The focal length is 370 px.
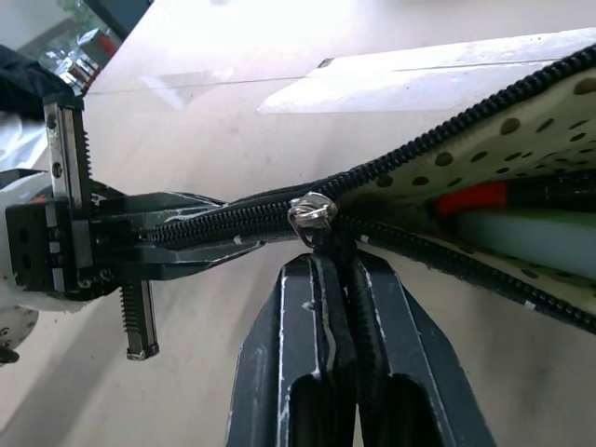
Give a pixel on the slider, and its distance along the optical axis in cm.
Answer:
[311, 212], 8.4 cm

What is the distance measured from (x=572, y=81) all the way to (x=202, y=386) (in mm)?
208

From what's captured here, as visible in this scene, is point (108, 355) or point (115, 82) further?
point (115, 82)

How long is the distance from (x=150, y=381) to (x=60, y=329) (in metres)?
0.134

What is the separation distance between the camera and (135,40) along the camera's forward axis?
57.3 cm

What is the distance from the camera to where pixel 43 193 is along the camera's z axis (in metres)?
0.177

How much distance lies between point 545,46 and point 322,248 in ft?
0.642

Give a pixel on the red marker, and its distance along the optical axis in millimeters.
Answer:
(471, 199), 110 millimeters

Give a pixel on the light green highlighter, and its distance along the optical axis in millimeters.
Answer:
[530,234], 104 millimeters

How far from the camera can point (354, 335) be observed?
0.068m

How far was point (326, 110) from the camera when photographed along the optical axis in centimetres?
25.9

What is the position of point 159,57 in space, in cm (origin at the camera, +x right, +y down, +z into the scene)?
(-17.8, -22.4, 48.4)

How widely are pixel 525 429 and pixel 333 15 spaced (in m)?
0.317

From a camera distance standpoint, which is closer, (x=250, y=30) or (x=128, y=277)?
(x=128, y=277)

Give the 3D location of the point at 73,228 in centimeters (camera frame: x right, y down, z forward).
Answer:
(-9.1, 0.2, 15.0)

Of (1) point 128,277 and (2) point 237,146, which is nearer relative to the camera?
(1) point 128,277

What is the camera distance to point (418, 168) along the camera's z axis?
0.262 ft

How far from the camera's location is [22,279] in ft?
0.508

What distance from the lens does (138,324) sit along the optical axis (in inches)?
6.48

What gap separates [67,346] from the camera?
29.0cm
